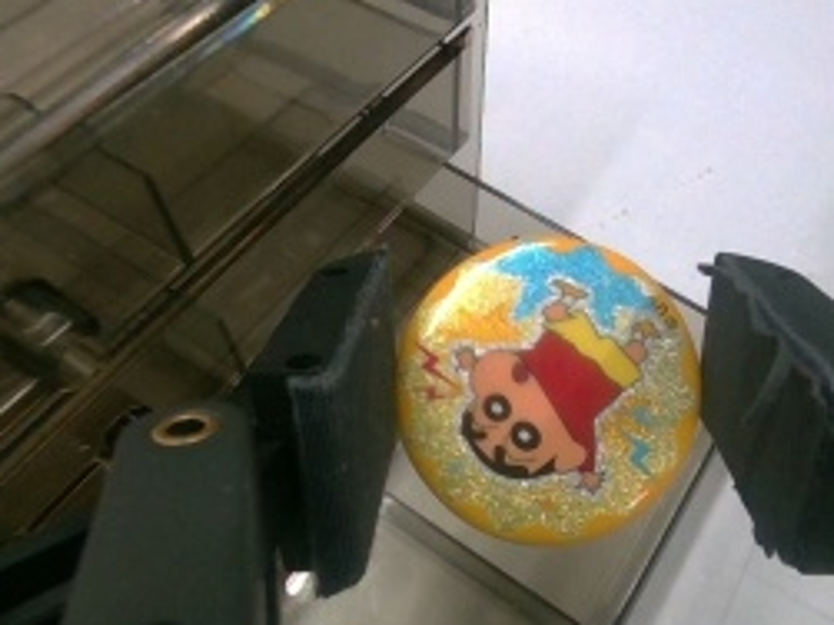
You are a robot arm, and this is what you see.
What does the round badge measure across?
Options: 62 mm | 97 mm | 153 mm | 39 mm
39 mm
